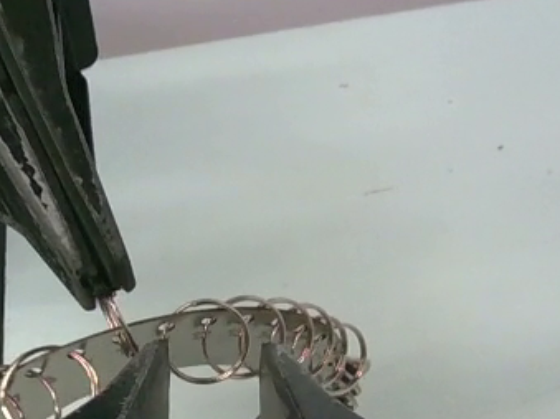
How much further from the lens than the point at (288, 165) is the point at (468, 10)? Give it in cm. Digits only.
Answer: 14.4
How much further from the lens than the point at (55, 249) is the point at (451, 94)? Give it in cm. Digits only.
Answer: 49.3
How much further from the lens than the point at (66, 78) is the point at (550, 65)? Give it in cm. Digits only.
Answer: 52.1
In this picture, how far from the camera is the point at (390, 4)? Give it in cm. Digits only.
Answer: 76.1
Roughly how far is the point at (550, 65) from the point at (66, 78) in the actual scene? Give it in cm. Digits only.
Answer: 61.4
